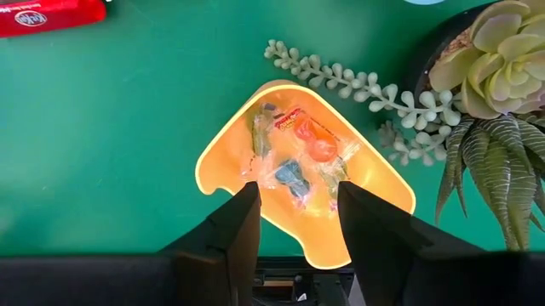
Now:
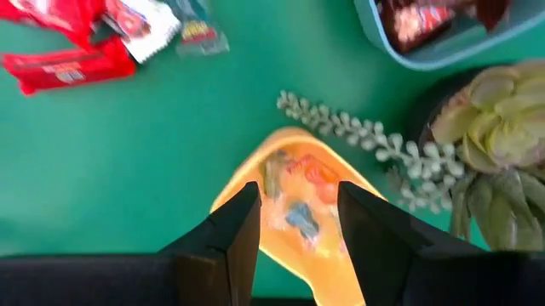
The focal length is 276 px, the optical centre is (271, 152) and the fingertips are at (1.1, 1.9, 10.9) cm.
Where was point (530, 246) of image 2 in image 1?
[524, 194]
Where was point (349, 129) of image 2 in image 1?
[341, 81]
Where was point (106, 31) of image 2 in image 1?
out of view
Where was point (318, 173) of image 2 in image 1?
[309, 129]
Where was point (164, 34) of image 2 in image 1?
out of view
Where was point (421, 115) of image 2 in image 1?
[418, 62]
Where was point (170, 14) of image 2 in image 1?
out of view
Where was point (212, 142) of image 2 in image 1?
[196, 96]
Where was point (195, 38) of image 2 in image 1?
out of view
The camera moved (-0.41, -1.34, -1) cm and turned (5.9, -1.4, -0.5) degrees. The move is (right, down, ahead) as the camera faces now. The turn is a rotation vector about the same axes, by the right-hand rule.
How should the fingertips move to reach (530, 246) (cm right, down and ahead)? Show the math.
Same point in image 1: (524, 194)
Lens distortion: small
Corrected for the turn = (524, 194) rotated by (-5.9, 1.4, 0.5) degrees = (542, 227)
Shift in y = 227 - 246 = -19 px
Pixels from centre = 227 - 152 = 75 px
Depth = (focal length · move down - pixels from centre · move ahead) / shift = (276 · (-1.34) - 75 · (-1)) / (-19) = (-369.84 - (-75)) / (-19) = -294.84 / (-19) = 15.5 cm
Right of the camera ≈ 14.7 cm
Down from the camera ≈ 5.4 cm
From the fingertips = (right, down, depth) - fingertips = (14.7, 5.4, 15.5) - (1.1, 1.9, 10.9) = (13.6, 3.5, 4.6) cm
If I closed now, would that point be between the fingertips? no
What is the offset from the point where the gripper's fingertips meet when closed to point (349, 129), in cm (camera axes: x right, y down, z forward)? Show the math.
Same point in image 1: (341, 81)
Lens distortion: small
Corrected for the turn = (341, 81) rotated by (-5.9, 1.4, 0.5) degrees = (347, 111)
Shift in y = 111 - 129 = -18 px
Pixels from centre = 111 - 152 = -41 px
Depth = (focal length · move down - pixels from centre · move ahead) / shift = (276 · (-1.34) - (-41) · (-1)) / (-18) = (-369.84 - 41) / (-18) = -410.84 / (-18) = 22.8 cm
Right of the camera = (x - centre x) · depth / focal length = (349 - 271) · 22.8 / 276 = 6.4 cm
Down from the camera = (y - centre y) · depth / focal length = (129 - 152) · 22.8 / 276 = -1.9 cm
From the fingertips = (right, down, depth) - fingertips = (6.4, -1.9, 22.8) - (1.1, 1.9, 10.9) = (5.3, -3.8, 11.9) cm
If I closed now, would that point be between the fingertips? no
